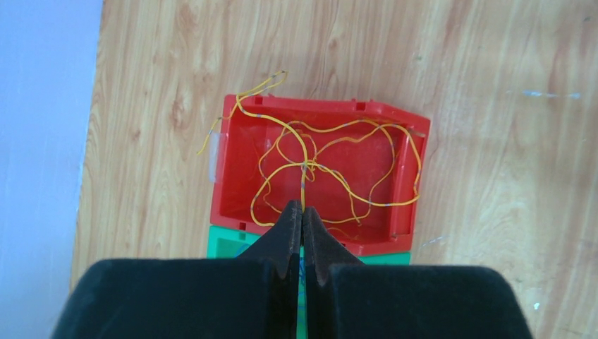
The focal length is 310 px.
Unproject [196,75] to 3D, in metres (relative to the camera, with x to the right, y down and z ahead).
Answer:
(-0.133, -0.120, 0.373)

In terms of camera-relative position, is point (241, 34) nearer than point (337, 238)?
No

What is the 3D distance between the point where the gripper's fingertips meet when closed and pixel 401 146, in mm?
148

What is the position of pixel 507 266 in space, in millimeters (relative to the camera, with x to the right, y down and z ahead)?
(188, 87, 279)

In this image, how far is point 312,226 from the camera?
0.362 ft

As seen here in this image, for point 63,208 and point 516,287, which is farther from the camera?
point 63,208

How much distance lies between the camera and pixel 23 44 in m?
0.34

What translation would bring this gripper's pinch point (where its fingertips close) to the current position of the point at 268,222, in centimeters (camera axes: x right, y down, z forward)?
(-3.2, 2.6, 12.4)

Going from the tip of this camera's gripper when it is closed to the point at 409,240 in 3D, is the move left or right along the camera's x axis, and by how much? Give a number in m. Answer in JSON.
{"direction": "right", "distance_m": 0.094}

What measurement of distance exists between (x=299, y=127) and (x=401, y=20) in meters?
0.15

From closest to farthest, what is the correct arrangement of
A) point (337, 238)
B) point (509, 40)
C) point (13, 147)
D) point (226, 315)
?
point (226, 315) < point (337, 238) < point (509, 40) < point (13, 147)

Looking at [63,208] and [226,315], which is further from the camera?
[63,208]

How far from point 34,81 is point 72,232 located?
21.1cm

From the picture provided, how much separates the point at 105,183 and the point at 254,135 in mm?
253

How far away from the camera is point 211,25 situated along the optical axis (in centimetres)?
36.5

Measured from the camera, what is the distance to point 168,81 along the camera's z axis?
385 millimetres

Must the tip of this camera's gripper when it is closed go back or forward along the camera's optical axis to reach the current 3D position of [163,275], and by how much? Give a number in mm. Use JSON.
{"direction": "back", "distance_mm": 116}

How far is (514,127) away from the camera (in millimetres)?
275

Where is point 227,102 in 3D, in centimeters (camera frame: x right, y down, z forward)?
(-6.9, -6.3, 27.3)

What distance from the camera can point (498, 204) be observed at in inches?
11.03

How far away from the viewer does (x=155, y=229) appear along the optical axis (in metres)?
0.40

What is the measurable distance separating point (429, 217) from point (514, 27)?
190 millimetres

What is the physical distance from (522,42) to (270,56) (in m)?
0.25

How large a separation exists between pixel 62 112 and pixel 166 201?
0.594 ft

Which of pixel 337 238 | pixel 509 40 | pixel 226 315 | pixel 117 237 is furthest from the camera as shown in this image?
pixel 117 237

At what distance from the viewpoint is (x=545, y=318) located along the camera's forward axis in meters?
0.27

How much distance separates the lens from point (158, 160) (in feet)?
1.29
